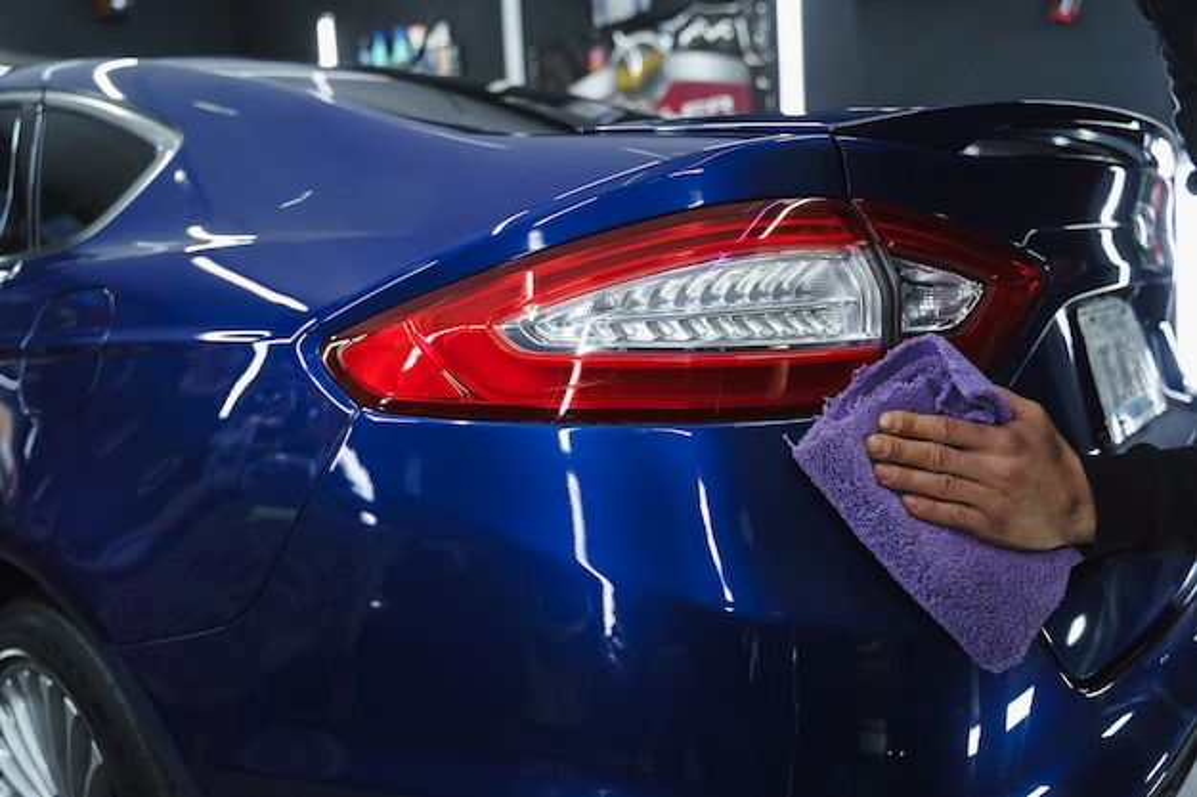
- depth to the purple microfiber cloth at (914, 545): 133.6 cm
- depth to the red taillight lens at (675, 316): 136.5 cm
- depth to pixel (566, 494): 132.7 cm
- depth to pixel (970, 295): 144.4 cm
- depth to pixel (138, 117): 182.3 cm
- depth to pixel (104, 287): 166.1 cm
